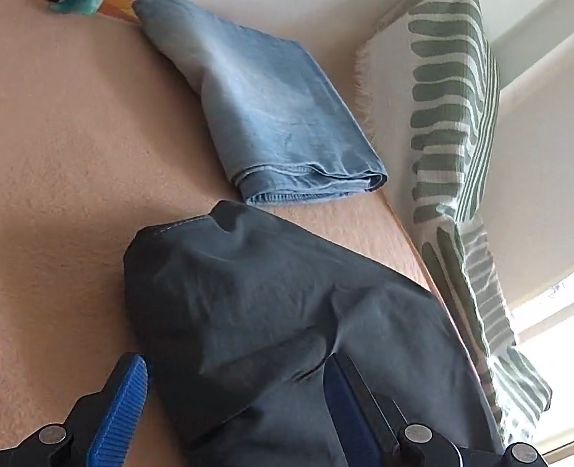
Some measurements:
Q1. camera to the surface at (455, 180) longer than camera to the surface at (308, 201)? Answer yes or no.
A1. Yes

Q2. camera to the surface at (123, 67) longer than camera to the green-striped throw near (453, 111)? Answer yes or no.
A2. No

Q3. camera to the surface at (529, 312) longer than camera to the surface at (34, 159)? Answer yes or no.
A3. Yes

Q4. camera to the surface at (495, 294) longer than camera to the surface at (250, 408)? Answer yes or no.
A4. Yes

